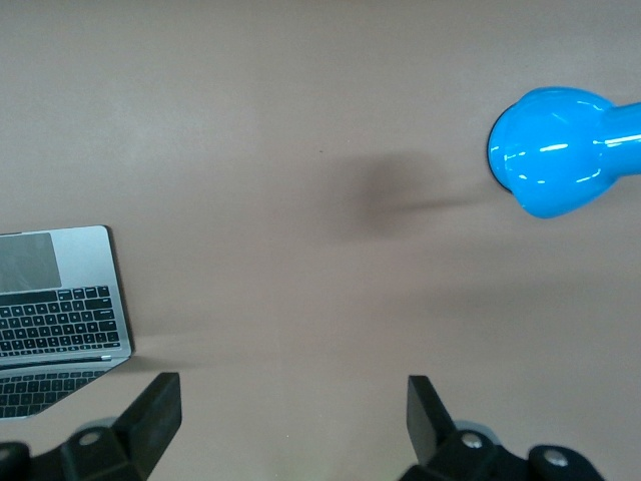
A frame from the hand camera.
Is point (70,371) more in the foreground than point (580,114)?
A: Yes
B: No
B
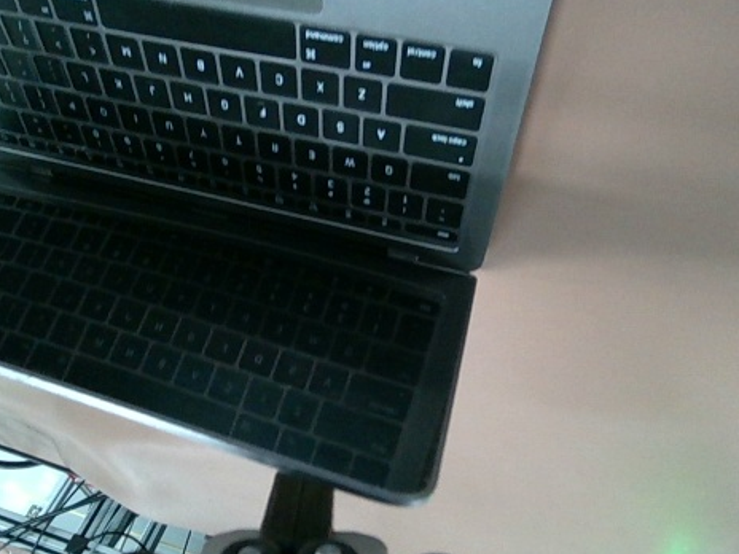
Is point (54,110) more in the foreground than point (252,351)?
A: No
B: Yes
A
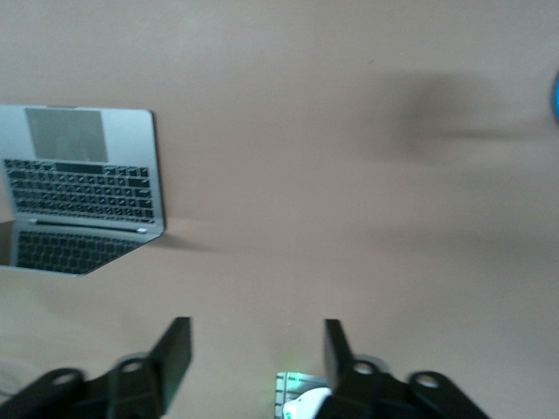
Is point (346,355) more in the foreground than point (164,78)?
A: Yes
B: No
A
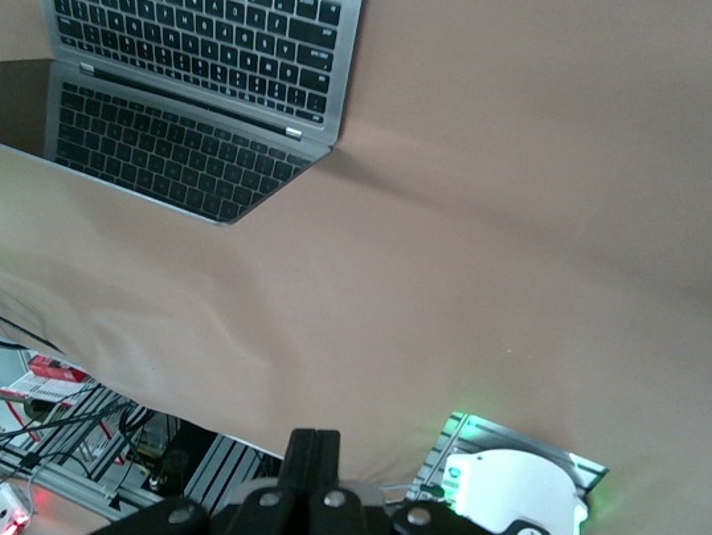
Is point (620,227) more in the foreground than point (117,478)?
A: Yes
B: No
A
